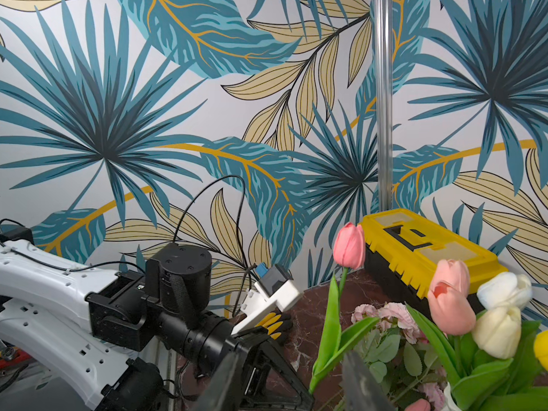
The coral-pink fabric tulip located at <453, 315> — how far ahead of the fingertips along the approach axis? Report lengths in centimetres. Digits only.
9.9
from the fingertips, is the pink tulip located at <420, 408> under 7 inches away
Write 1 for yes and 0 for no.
0
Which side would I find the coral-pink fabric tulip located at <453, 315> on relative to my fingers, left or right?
right
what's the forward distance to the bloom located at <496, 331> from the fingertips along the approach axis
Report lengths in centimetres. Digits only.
9.1
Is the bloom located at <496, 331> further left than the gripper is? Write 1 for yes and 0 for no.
0
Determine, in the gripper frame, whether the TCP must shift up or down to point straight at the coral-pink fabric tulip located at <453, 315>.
down
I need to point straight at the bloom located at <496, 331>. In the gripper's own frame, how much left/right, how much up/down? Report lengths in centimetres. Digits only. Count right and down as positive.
[17.0, 8.7]
